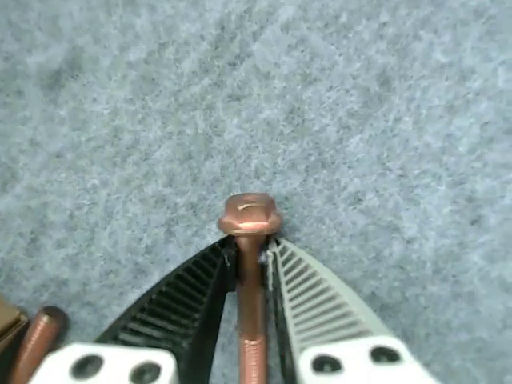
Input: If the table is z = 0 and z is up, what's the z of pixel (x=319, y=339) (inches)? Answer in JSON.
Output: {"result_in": 1.7}
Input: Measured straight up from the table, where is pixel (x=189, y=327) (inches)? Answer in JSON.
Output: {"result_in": 1.5}
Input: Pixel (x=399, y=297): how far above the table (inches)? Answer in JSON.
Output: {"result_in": 0.0}
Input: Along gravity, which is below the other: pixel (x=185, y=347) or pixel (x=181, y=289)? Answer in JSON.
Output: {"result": "pixel (x=181, y=289)"}
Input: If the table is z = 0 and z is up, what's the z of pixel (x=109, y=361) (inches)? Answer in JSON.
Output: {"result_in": 2.1}
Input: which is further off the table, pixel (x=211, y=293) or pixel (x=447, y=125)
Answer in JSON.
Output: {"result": "pixel (x=211, y=293)"}
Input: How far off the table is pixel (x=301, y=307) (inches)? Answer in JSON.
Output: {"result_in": 1.2}
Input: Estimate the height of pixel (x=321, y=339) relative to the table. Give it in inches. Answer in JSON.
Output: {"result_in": 1.7}
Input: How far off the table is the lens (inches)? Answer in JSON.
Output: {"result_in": 4.7}
